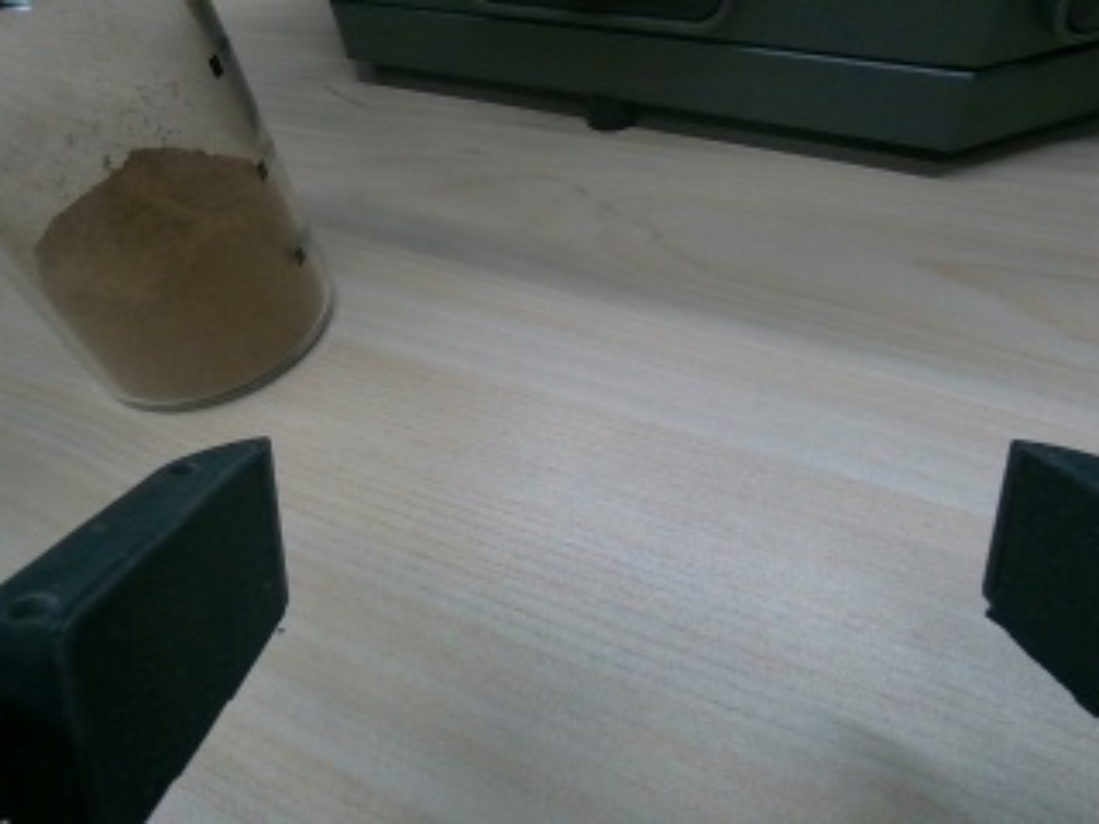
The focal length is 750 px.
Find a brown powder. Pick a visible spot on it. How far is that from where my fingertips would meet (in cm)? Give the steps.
Where the fingertips would meet: pixel (624, 455), depth ≈ 11.2 cm
Brown powder: pixel (183, 293), depth ≈ 19.9 cm
Forward = object depth - fingertip depth = 19.9 - 11.2 = 8.7 cm
Right of the fingertips ≈ -11.1 cm
Down from the fingertips ≈ -3.8 cm
Distance = √(forward² + right² + down²) = √(8.7² + (-11.1)² + (-3.8)²) = 14.6 cm
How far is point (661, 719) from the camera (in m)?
0.147
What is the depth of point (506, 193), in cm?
29.4
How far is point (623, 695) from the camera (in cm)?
15.2
